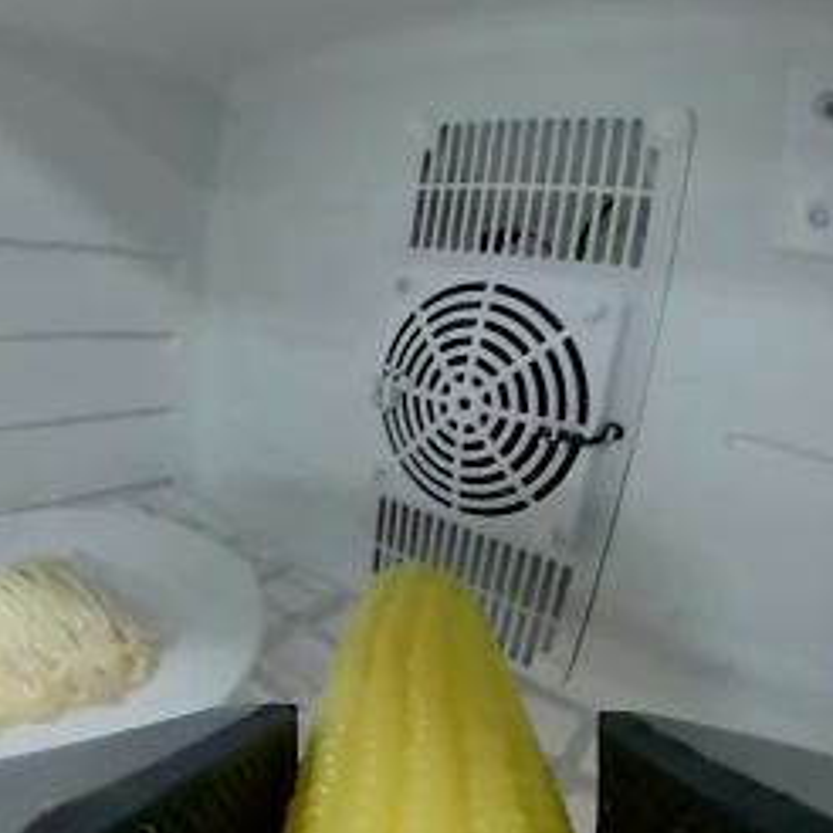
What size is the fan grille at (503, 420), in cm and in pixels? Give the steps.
True size ≈ 7.9 cm
Edge pixels: (407, 317), (564, 485)
Apparent size = √((564 − 407)² + (485 − 317)²) = 230 px
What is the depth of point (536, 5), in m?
0.128
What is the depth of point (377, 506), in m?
0.204
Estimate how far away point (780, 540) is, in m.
0.125
